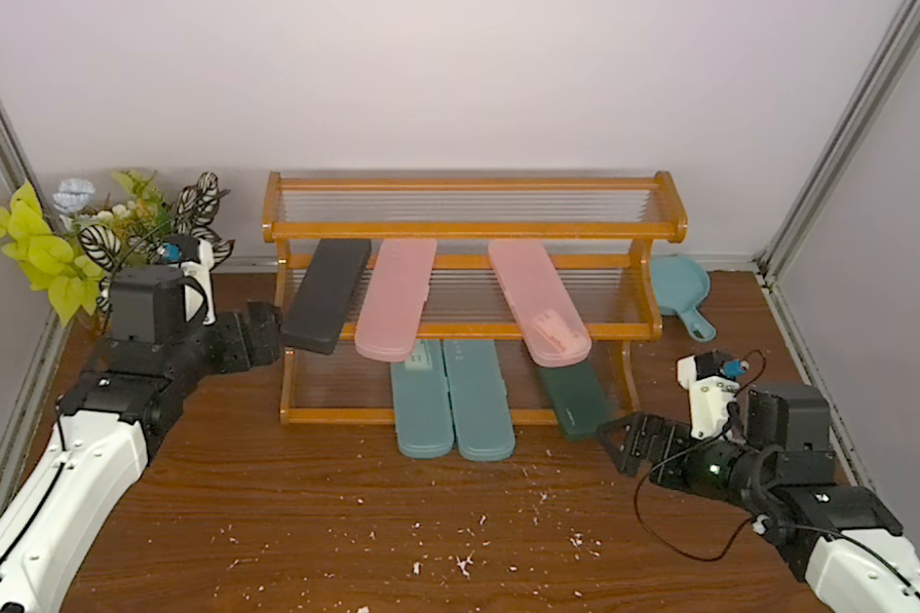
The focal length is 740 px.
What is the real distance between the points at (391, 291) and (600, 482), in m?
0.372
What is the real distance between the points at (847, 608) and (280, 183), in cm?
71.4
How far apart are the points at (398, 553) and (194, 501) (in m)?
0.278
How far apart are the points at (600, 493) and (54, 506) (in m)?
0.700
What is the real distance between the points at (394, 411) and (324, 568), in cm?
22.5
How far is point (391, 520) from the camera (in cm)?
95.0
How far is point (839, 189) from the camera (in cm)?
109.9
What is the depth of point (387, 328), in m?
0.932
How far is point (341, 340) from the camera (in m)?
0.936
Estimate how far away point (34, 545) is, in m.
0.474
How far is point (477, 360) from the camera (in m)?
1.066
